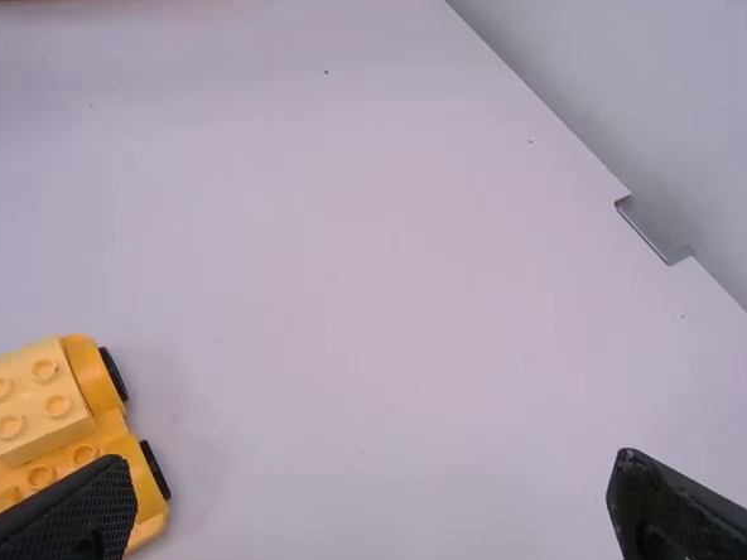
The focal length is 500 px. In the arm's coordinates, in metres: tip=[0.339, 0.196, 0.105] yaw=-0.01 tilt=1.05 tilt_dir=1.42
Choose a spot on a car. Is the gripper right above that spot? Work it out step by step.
Car: at (39, 413)
Where the gripper would land: (292, 558)
Gap right in the image ≈ -0.101 m
Gap up in the image ≈ 0.041 m
Image right, in the arm's axes = (cos(yaw), sin(yaw)) = (cos(-0.01), sin(-0.01)) = (1.000, -0.010)
Image up, in the arm's axes = (-sin(yaw), cos(yaw)) = (0.010, 1.000)
Move = gap right × image right + gap up × image up = -0.101 × (1.000, -0.010) + 0.041 × (0.010, 1.000) = (-0.101, 0.042) m
Target = tip + move = (0.339, 0.196) + (-0.101, 0.042) = (0.238, 0.238) m
Length of the move = √((-0.101)² + 0.042²) = 0.109 m
Lined up (within 0.02 m)? 0.109 ≥ 0.02, so no
